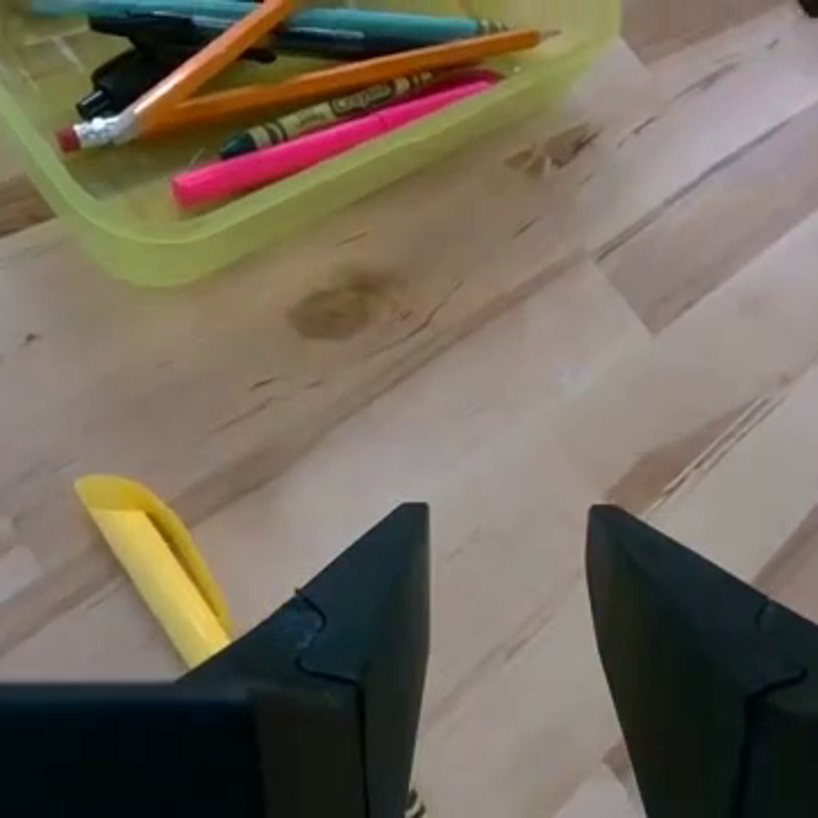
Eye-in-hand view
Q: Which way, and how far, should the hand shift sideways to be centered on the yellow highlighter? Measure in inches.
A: 3.4 in left
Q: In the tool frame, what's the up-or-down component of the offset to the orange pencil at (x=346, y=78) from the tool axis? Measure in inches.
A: 3.1 in up
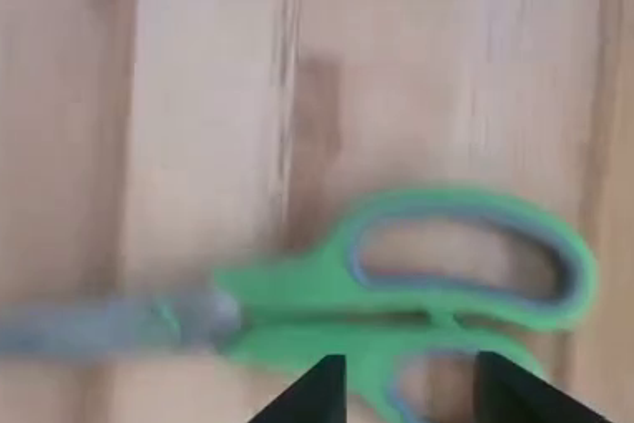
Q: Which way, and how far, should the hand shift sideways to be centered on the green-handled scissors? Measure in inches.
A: 1.4 in left
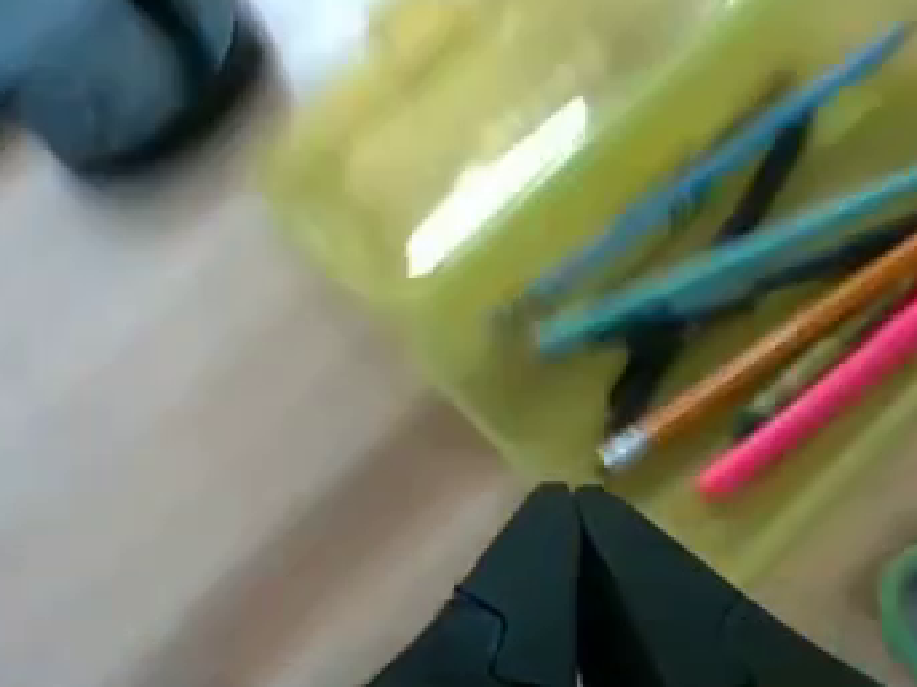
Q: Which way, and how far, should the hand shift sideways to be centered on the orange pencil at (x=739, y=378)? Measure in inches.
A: 2.6 in right
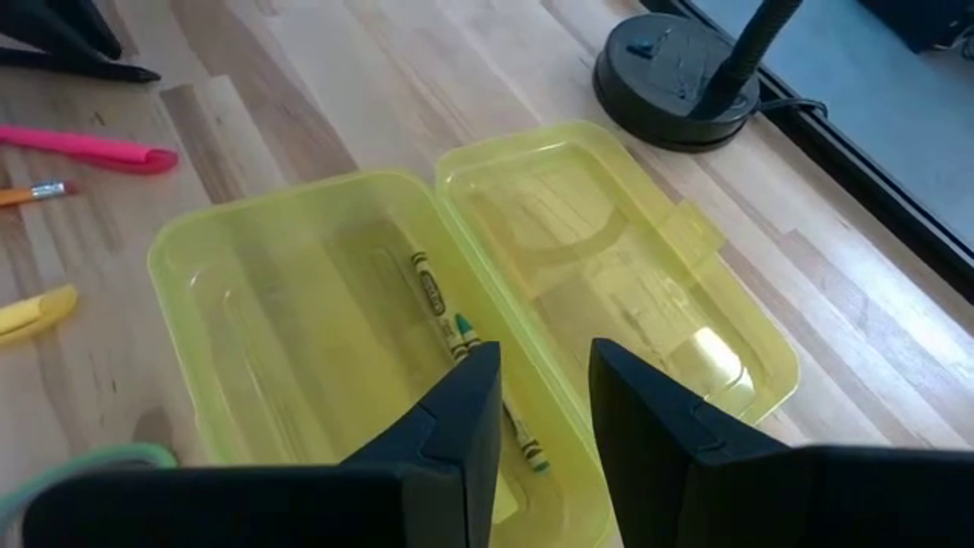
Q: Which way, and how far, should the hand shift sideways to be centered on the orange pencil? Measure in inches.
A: 10.3 in left
